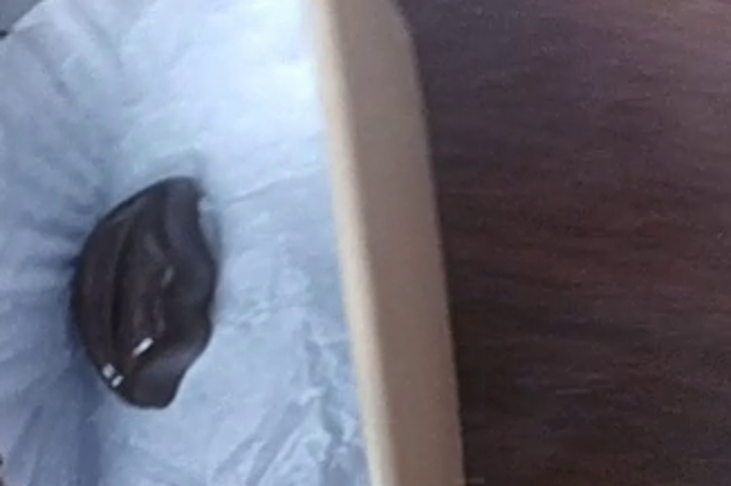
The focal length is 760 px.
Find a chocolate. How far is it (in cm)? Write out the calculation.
Location: (142, 292)
Endpoints: (144, 189), (144, 406)
Size in pixels = 406 - 189 = 217 px
Real size: about 3.1 cm
Distance = focal length * real size / size in pixels = 760 * 3.1 / 217 = 10.9 cm
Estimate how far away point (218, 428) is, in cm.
10.3
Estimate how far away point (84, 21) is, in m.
0.100
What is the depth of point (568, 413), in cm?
9.9
